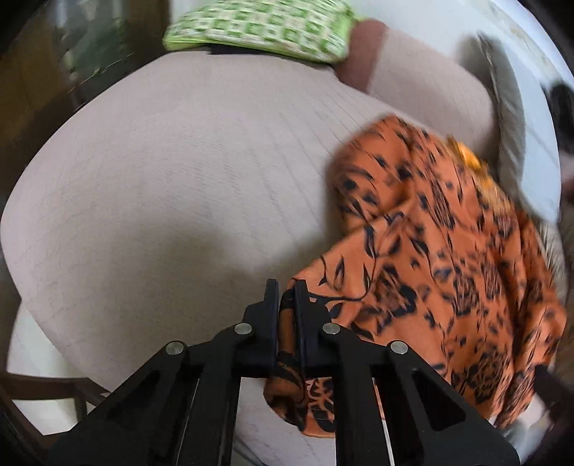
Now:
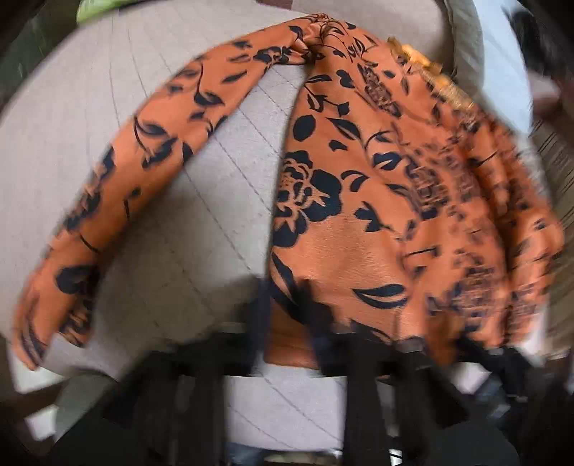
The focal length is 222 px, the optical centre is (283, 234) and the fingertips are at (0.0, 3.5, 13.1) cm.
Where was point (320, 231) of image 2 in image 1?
[399, 325]
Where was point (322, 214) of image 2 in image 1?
[403, 314]
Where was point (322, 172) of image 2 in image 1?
[406, 285]
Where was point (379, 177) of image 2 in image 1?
[438, 289]
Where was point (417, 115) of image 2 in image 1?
[466, 224]
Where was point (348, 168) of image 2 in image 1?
[420, 281]
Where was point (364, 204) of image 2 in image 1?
[427, 309]
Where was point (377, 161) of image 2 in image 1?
[437, 276]
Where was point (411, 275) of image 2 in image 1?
[447, 357]
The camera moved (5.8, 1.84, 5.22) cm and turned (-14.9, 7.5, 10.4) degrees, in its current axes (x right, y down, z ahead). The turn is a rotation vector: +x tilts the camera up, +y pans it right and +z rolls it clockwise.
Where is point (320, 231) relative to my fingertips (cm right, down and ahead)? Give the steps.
Same point in image 1: (399, 325)
Lens distortion: too large to triangulate
Depth ≈ 12.4 cm
Right of the camera = (x - centre x) * depth / focal length = (320 - 283) * 12.4 / 222 = 2.1 cm
Down from the camera = (y - centre y) * depth / focal length = (231 - 234) * 12.4 / 222 = -0.2 cm
Offset = (right, down, depth) - fingertips = (2.1, -0.2, 12.4) - (0.0, 3.5, 13.1) = (2.1, -3.7, -0.7) cm
Would closing now pinch that exact spot? no
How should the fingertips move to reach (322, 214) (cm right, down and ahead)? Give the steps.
Same point in image 1: (403, 314)
Lens distortion: too large to triangulate
Depth ≈ 12.6 cm
Right of the camera = (x - centre x) * depth / focal length = (322 - 283) * 12.6 / 222 = 2.2 cm
Down from the camera = (y - centre y) * depth / focal length = (214 - 234) * 12.6 / 222 = -1.1 cm
Offset = (right, down, depth) - fingertips = (2.2, -1.1, 12.6) - (0.0, 3.5, 13.1) = (2.2, -4.6, -0.5) cm
Would closing now pinch that exact spot? no
